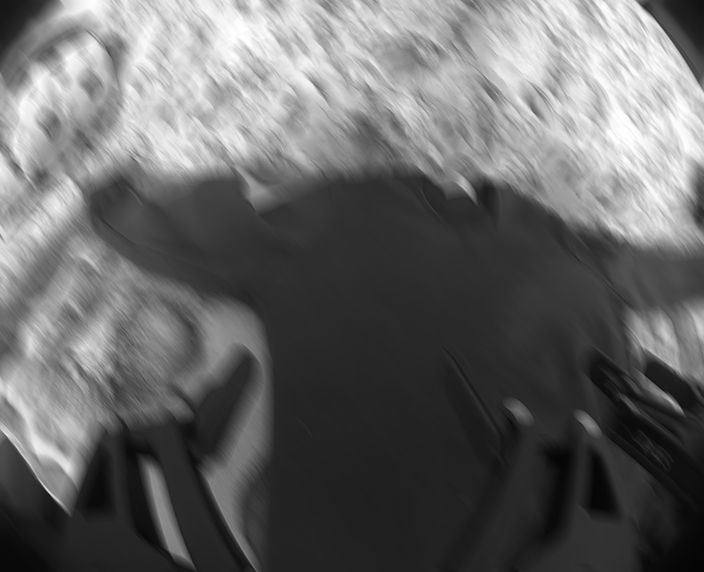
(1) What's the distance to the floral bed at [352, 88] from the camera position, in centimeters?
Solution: Around 26.0 centimeters.
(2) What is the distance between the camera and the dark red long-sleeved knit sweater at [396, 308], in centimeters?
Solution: Close to 19.5 centimeters.
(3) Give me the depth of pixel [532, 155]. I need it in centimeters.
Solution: Somewhere near 26.2 centimeters.
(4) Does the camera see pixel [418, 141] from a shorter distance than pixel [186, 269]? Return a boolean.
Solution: false
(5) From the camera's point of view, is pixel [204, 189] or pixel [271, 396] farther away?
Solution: Farther: pixel [204, 189]
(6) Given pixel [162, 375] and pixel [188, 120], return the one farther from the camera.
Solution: Pixel [188, 120] lies farther out.
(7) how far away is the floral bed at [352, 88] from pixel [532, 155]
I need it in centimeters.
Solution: That's roughly 24.4 centimeters.
